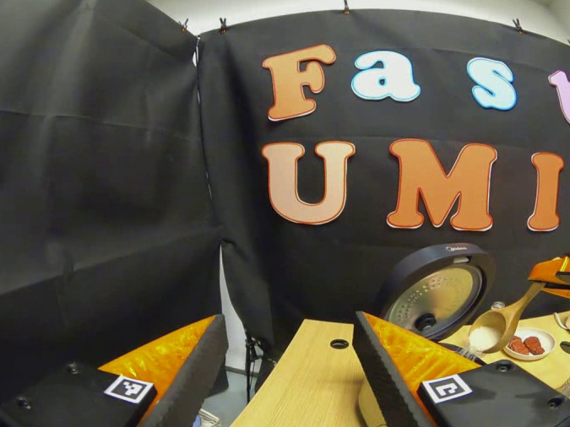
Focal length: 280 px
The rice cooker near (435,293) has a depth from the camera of 0.389 m.
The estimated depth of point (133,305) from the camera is 0.613 m.
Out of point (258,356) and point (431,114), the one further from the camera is point (258,356).
